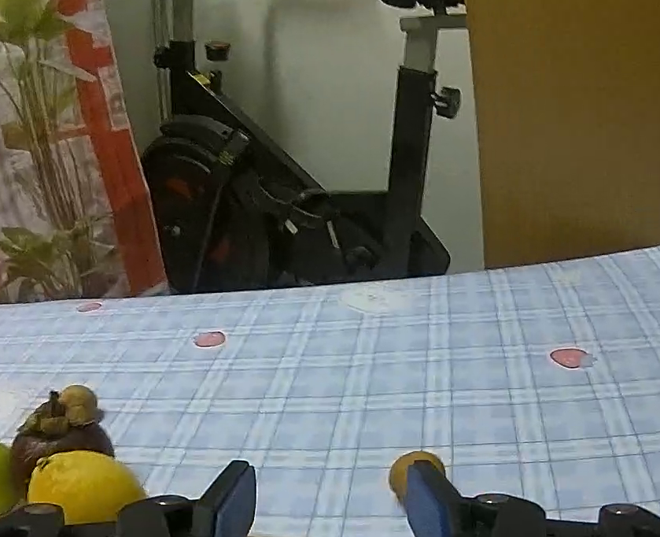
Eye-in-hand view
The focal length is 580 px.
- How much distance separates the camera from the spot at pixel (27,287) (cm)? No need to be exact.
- 103 cm
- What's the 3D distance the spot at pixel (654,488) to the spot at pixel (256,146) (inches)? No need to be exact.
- 41 in
